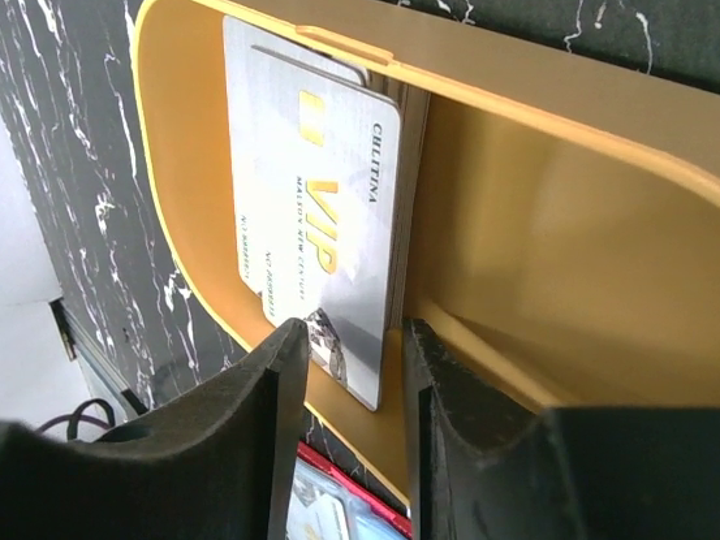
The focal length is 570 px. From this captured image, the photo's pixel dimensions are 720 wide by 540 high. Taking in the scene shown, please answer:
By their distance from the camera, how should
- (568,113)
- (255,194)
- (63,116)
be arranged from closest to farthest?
(568,113) < (255,194) < (63,116)

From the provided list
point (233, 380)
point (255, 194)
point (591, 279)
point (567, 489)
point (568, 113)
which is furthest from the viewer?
point (255, 194)

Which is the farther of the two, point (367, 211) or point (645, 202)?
point (367, 211)

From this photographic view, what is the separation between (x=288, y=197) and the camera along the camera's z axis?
0.153 meters

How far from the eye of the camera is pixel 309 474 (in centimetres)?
27.2

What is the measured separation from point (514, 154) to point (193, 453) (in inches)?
3.60

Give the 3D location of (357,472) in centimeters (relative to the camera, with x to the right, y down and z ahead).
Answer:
(-0.1, 9.0, 25.2)

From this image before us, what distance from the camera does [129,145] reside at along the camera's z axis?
322 millimetres

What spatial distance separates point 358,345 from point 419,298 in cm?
2.5

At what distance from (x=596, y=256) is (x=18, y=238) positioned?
71.4 centimetres

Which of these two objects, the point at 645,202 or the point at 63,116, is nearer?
the point at 645,202

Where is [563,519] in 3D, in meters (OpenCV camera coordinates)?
(0.014, 0.018, 0.040)

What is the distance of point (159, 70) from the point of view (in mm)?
170

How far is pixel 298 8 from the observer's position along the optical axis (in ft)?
0.396

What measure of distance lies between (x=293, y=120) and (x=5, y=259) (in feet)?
2.181

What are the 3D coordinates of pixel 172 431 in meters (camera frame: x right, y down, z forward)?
(-0.024, 0.021, 0.075)

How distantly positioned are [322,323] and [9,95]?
19.50 inches

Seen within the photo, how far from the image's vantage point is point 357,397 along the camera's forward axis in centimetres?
15.7

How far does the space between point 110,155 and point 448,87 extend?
0.322 metres

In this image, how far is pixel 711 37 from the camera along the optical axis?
0.091 m

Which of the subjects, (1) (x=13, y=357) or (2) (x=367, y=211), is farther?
(1) (x=13, y=357)

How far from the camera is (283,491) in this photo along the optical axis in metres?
0.124

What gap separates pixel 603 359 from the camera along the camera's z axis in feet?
0.410
